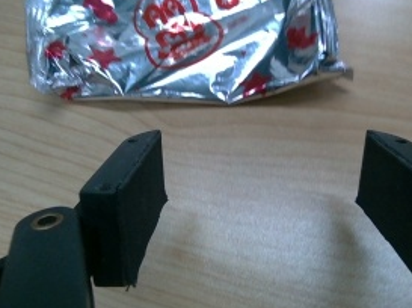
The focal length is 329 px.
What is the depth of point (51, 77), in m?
0.153
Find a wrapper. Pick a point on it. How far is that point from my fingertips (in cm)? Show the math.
Where the fingertips would meet: pixel (259, 159), depth ≈ 11.2 cm
Wrapper: pixel (178, 24), depth ≈ 16.7 cm
Ahead = object depth - fingertip depth = 16.7 - 11.2 = 5.5 cm
Right of the fingertips ≈ -3.6 cm
Down from the fingertips ≈ -6.5 cm
Total distance = √(ahead² + right² + down²) = √(5.5² + (-3.6)² + (-6.5)²) = 9.2 cm
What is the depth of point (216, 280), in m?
0.109
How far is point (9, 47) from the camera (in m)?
0.178
